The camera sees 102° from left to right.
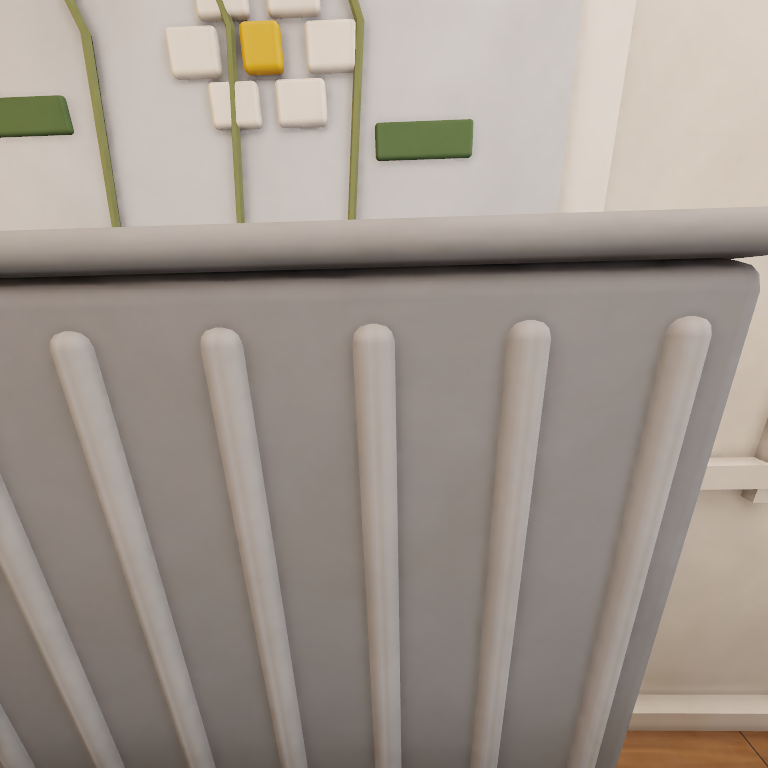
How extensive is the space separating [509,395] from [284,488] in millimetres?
410

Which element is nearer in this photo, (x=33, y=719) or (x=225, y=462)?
(x=225, y=462)

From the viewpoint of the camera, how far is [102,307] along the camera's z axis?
1.501ft

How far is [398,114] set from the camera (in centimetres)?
55.7

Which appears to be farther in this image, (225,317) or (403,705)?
(403,705)

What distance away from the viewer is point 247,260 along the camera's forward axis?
0.426 m

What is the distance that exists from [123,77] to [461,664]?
131.1 centimetres

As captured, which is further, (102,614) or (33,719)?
(33,719)

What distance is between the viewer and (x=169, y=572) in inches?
23.49

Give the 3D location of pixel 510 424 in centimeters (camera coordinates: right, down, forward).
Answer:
(19.9, 6.4, 48.3)

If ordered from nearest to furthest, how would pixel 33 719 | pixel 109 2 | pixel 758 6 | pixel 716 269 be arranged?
pixel 716 269
pixel 109 2
pixel 758 6
pixel 33 719

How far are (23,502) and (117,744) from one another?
693 mm

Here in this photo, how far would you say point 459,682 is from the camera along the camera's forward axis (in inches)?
26.37

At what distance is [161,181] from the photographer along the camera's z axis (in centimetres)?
59.3

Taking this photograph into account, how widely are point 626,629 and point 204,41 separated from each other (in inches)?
51.63

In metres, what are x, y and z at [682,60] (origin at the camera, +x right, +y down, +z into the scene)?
(0.570, -0.618, 0.586)

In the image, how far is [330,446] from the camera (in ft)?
1.691

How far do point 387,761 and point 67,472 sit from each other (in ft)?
3.080

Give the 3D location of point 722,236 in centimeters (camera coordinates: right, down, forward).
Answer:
(44.3, -19.3, 40.2)

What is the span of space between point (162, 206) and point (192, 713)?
1101 millimetres

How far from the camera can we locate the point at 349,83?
0.545 metres

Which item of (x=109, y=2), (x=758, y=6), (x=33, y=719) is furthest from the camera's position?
(x=33, y=719)

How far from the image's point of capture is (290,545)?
1.883ft
